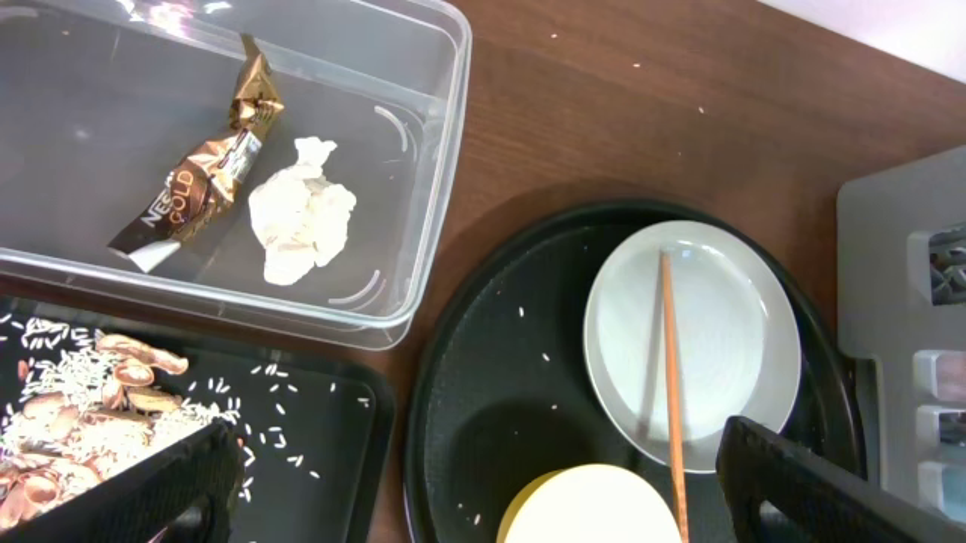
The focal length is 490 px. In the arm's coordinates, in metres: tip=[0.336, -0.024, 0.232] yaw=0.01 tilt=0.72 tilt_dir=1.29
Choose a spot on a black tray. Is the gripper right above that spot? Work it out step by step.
Black tray: pixel (507, 420)
Going straight down, the gripper lands at: (391, 403)
Error right in the image ~ 0.080 m
Error up in the image ~ -0.011 m
Image right, in the arm's axes = (cos(yaw), sin(yaw)) = (cos(0.01), sin(0.01)) = (1.000, 0.010)
Image up, in the arm's axes = (-sin(yaw), cos(yaw)) = (-0.010, 1.000)
Move = error right * image right + error up * image up = 0.080 * (1.000, 0.010) + (-0.011) * (-0.010, 1.000) = (0.080, -0.010) m
New position = tip + move = (0.336, -0.024) + (0.080, -0.010) = (0.416, -0.034) m
Distance to move = sqrt(0.080**2 + (-0.010)**2) = 0.081 m
Lined up (within 0.02 m)? 0.081 >= 0.02, so no
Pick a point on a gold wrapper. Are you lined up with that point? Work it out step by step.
Gold wrapper: pixel (206, 178)
Going straight down, the gripper lands at: (391, 403)
Error right in the image ~ -0.120 m
Error up in the image ~ 0.131 m
Image right, in the arm's axes = (cos(yaw), sin(yaw)) = (cos(0.01), sin(0.01)) = (1.000, 0.010)
Image up, in the arm's axes = (-sin(yaw), cos(yaw)) = (-0.010, 1.000)
Move = error right * image right + error up * image up = -0.120 * (1.000, 0.010) + 0.131 * (-0.010, 1.000) = (-0.121, 0.130) m
New position = tip + move = (0.336, -0.024) + (-0.121, 0.130) = (0.215, 0.106) m
Distance to move = sqrt((-0.121)**2 + 0.130**2) = 0.178 m
Lined up (within 0.02 m)? 0.178 >= 0.02, so no
